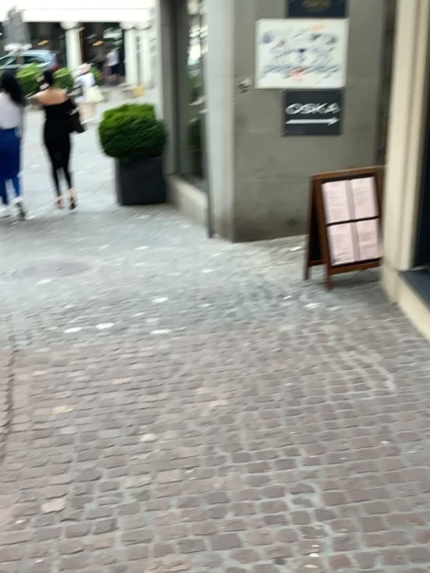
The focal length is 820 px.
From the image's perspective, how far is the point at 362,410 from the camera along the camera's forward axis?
3.83 meters

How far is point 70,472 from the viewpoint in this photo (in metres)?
3.36

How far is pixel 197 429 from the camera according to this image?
3.72 metres

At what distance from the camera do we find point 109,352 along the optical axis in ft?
16.0

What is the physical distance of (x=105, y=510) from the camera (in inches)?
119

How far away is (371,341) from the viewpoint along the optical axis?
4.85 metres

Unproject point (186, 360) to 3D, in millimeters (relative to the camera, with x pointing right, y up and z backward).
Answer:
(-165, -424, -4670)

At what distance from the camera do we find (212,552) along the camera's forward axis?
8.88 feet

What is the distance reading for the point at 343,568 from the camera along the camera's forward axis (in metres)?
2.56

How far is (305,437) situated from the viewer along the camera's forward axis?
357cm
